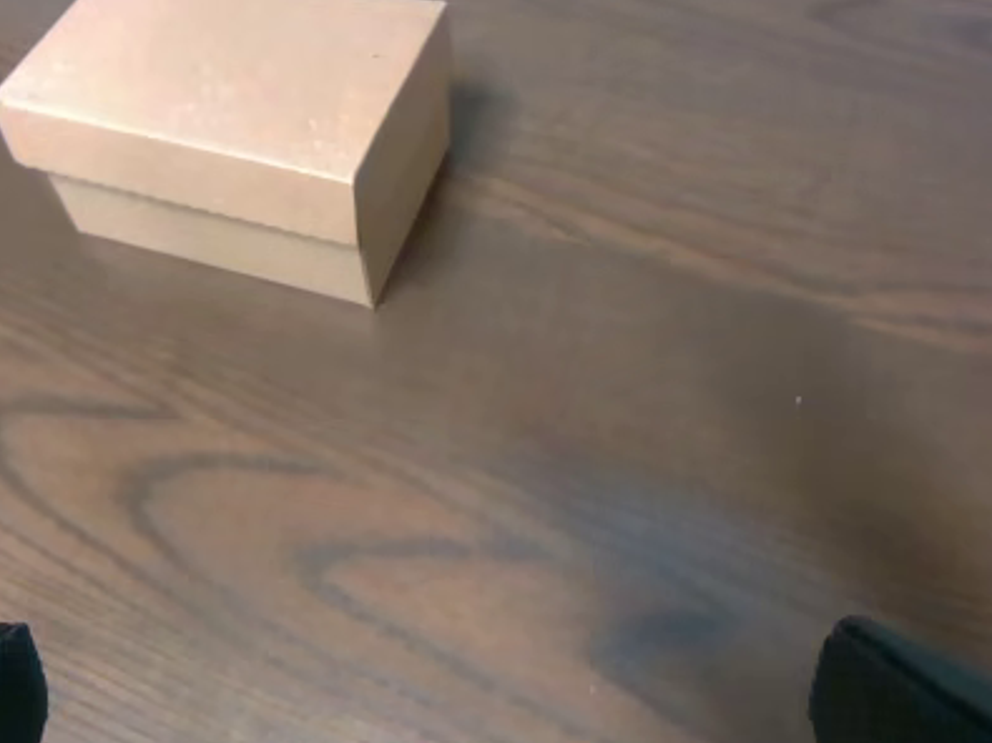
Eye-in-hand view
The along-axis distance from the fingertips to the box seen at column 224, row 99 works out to 33.8 centimeters.
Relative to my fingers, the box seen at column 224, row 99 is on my left.
